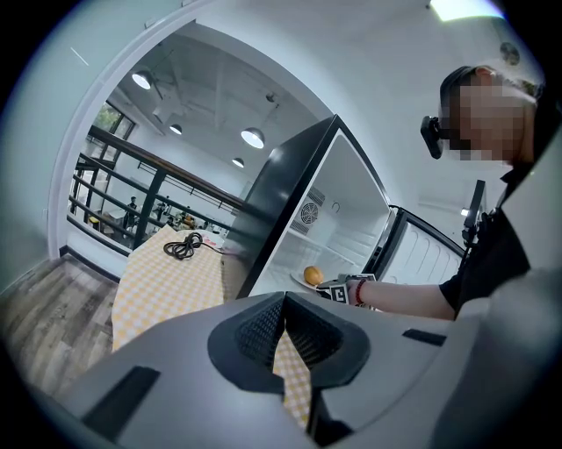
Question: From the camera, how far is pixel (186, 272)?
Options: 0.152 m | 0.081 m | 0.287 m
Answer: 0.287 m

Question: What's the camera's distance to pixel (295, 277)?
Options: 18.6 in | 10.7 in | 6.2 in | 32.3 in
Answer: 18.6 in

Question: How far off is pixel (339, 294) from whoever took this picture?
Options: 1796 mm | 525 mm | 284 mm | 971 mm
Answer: 284 mm

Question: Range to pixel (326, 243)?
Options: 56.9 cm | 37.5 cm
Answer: 56.9 cm

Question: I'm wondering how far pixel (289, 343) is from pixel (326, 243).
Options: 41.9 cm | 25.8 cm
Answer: 41.9 cm

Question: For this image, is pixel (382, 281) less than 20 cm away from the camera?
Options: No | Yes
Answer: No

